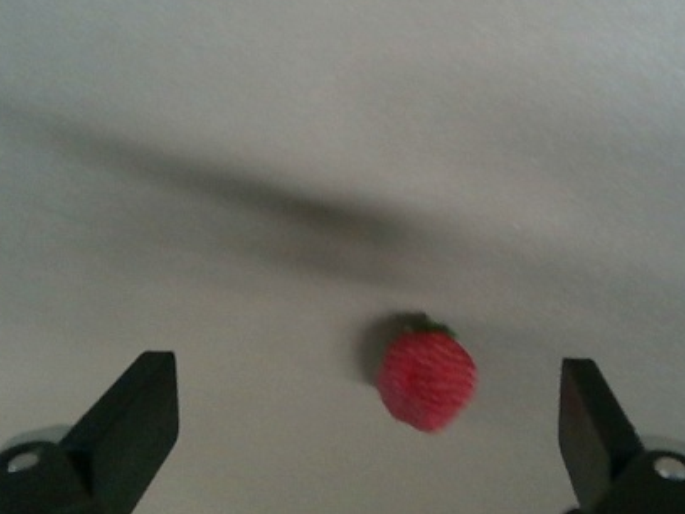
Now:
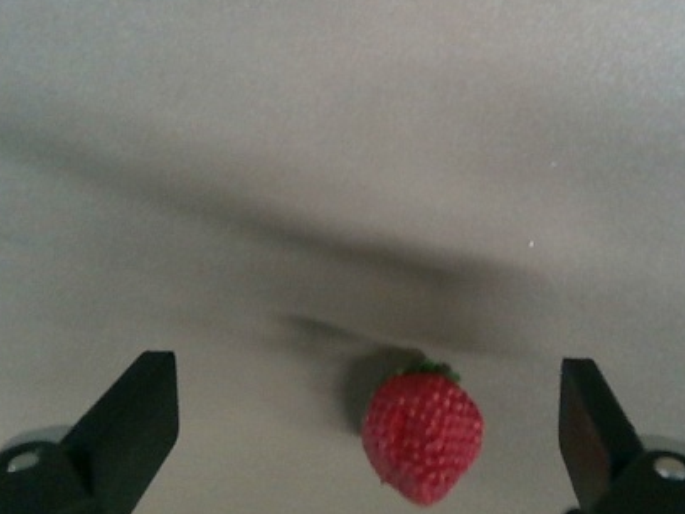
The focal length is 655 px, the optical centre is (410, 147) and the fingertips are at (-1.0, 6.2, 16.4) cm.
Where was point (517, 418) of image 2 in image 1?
[503, 368]
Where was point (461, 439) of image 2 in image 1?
[459, 381]
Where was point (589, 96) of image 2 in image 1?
[562, 105]
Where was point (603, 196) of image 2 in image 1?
[573, 186]
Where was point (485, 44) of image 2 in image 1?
[477, 62]
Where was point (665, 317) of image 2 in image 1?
[624, 286]
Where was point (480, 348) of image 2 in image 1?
[473, 311]
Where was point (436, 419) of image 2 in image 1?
[439, 366]
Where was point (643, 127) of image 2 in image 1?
[605, 130]
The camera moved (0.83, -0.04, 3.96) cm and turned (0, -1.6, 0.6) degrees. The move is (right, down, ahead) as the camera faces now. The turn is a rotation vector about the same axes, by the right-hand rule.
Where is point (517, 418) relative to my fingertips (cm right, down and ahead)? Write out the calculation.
In image 1: (503, 368)
Lens distortion: small
With the camera's turn undone = (503, 368) rotated by (0, 1.6, -0.6) degrees = (524, 368)
Parallax in y = 368 - 418 = -50 px
Pixels from centre = 368 - 147 = 221 px
Depth = (focal length × move down - pixels from centre × move ahead) / parallax = (655 × (-0.04) - 221 × 3.96) / (-50) = (-26.2 - 875.16) / (-50) = -901.36 / (-50) = 18.0 cm
Right of the camera = (x - centre x) × depth / focal length = (517 - 410) × 18.0 / 655 = 2.9 cm
Down from the camera = (y - centre y) × depth / focal length = (418 - 147) × 18.0 / 655 = 7.4 cm
From the fingertips = (right, down, depth) - fingertips = (2.9, 7.4, 18.0) - (-1.0, 6.2, 16.4) = (3.9, 1.2, 1.6) cm
If I closed now, would that point be between the fingertips? maybe
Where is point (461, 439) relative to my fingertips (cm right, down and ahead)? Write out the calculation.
In image 1: (459, 381)
Lens distortion: small
With the camera's turn undone = (459, 381) rotated by (0, 1.6, -0.6) degrees = (480, 381)
Parallax in y = 381 - 439 = -58 px
Pixels from centre = 381 - 147 = 234 px
Depth = (focal length × move down - pixels from centre × move ahead) / parallax = (655 × (-0.04) - 234 × 3.96) / (-58) = (-26.2 - 926.64) / (-58) = -952.84 / (-58) = 16.4 cm
Right of the camera = (x - centre x) × depth / focal length = (461 - 410) × 16.4 / 655 = 1.3 cm
Down from the camera = (y - centre y) × depth / focal length = (439 - 147) × 16.4 / 655 = 7.3 cm
From the fingertips = (right, down, depth) - fingertips = (1.3, 7.3, 16.4) - (-1.0, 6.2, 16.4) = (2.3, 1.1, 0.0) cm
If I closed now, would that point be between the fingertips? maybe
